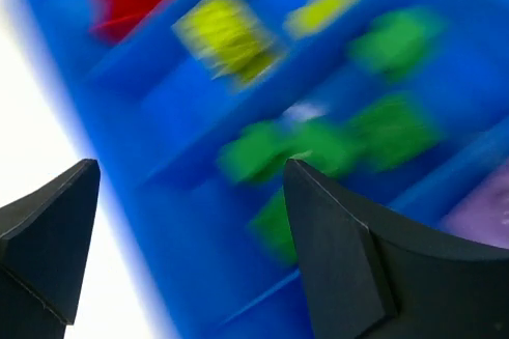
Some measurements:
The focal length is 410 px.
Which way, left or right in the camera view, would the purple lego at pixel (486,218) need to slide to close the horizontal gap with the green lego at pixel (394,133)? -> left
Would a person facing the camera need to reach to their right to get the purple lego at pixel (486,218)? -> no
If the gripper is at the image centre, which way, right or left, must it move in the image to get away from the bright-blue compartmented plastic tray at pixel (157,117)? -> right
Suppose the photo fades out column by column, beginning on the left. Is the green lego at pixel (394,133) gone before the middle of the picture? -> no
